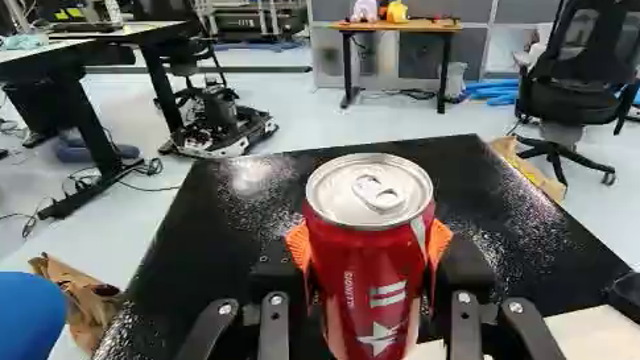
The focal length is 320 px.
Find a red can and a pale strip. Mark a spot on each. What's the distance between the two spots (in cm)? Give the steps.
Red can: at (371, 296), depth ≈ 13.7 cm
Pale strip: at (591, 346), depth ≈ 23.7 cm
Gap in the image plane ≈ 18.4 cm
Depth gap = 23.7 - 13.7 = 10.0 cm
Total distance = √(gap in the image plane² + depth gap²) = √(18.4² + 10.0²) = 20.9 cm
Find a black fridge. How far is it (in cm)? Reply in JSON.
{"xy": [243, 218], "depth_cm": 35.9}
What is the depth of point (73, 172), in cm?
205.2
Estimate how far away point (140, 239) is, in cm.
149.0
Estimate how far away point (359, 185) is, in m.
0.134
